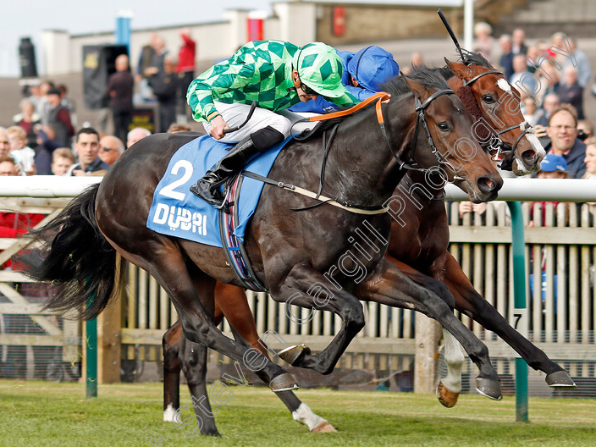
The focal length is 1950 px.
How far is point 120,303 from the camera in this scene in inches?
497

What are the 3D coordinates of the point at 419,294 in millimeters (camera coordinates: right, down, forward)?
(502, 292, 8062)

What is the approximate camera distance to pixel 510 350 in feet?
37.5

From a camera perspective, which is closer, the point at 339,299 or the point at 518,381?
the point at 339,299

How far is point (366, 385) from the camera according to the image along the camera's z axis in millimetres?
12187

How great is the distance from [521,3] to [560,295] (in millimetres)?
39255

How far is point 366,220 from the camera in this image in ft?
26.7

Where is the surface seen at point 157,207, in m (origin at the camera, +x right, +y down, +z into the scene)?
(-0.68, -0.08, 9.41)

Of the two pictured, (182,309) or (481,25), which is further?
(481,25)

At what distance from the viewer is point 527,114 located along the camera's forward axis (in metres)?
17.9

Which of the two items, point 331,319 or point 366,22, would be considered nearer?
point 331,319

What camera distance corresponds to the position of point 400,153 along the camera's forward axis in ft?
25.8

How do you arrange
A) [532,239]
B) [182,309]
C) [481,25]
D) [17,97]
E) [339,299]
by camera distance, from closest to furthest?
1. [339,299]
2. [182,309]
3. [532,239]
4. [481,25]
5. [17,97]

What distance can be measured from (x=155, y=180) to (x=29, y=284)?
2.70 m

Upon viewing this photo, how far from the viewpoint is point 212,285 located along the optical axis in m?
10.0

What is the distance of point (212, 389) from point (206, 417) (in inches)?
93.9

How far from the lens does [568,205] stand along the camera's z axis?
11312mm

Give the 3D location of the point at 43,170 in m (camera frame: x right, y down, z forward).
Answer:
(-2.27, -0.47, 17.37)

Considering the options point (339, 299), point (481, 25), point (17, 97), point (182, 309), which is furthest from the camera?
point (17, 97)

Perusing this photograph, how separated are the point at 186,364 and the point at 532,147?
2.25m

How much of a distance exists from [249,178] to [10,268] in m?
3.59

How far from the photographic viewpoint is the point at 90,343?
10844 mm

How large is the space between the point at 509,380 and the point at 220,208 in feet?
10.8
